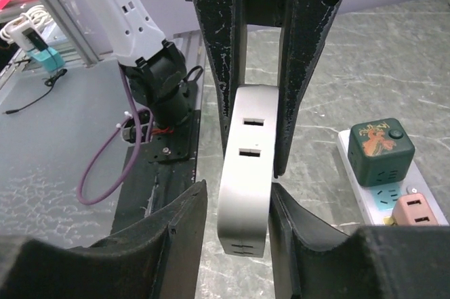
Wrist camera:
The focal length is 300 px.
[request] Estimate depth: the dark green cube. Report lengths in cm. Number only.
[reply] 32.1
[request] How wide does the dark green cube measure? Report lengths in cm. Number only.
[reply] 7.4
